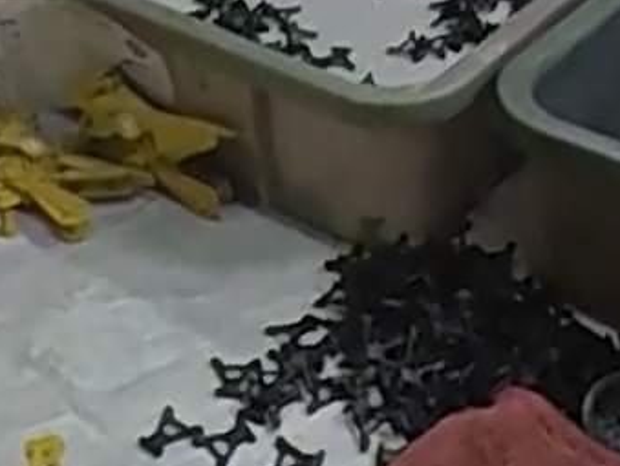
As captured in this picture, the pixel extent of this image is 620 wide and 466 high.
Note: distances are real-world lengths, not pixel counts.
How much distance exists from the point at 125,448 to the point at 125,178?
0.160 meters

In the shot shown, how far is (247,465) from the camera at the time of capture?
1.688ft

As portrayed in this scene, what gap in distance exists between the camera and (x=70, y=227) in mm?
631

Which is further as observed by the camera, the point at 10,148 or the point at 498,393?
the point at 10,148

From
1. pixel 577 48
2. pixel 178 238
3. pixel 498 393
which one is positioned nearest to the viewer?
pixel 498 393

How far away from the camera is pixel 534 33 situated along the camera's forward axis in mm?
558

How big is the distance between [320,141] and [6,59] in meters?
0.188

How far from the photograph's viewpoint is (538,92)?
54.1cm

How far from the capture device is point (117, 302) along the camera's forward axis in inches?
23.37

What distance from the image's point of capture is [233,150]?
615mm

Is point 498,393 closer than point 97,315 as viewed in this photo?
Yes

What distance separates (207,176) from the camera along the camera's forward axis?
0.625 meters

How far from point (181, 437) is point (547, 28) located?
0.232m

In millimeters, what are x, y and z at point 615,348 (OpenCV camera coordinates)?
(127, 48, 540)

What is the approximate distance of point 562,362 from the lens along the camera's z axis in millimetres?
534

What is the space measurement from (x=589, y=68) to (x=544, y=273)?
9.8 centimetres

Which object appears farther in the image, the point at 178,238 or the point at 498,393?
the point at 178,238

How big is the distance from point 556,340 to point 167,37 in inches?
8.96

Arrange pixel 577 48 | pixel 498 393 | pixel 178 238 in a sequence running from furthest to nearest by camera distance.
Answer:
pixel 178 238
pixel 577 48
pixel 498 393

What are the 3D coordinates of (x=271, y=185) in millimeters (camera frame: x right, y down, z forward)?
(-18, -23, 625)

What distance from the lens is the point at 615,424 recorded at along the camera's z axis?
50.6 centimetres

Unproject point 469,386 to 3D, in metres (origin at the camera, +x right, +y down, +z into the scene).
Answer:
(0.063, 0.060, 0.515)

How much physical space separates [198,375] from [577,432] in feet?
0.517
